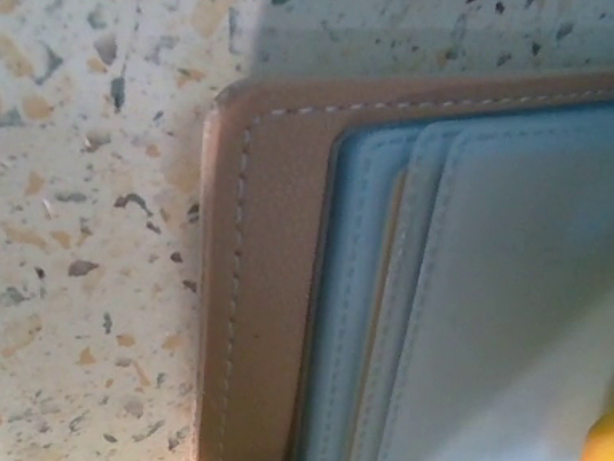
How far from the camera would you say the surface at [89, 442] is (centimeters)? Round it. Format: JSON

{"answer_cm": 7}

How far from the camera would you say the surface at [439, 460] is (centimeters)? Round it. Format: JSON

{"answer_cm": 10}

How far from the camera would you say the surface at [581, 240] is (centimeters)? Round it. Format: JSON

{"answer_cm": 9}

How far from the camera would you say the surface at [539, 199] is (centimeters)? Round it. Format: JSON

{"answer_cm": 8}

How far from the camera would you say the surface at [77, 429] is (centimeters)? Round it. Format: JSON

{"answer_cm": 7}

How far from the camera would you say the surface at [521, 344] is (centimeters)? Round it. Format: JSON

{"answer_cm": 9}

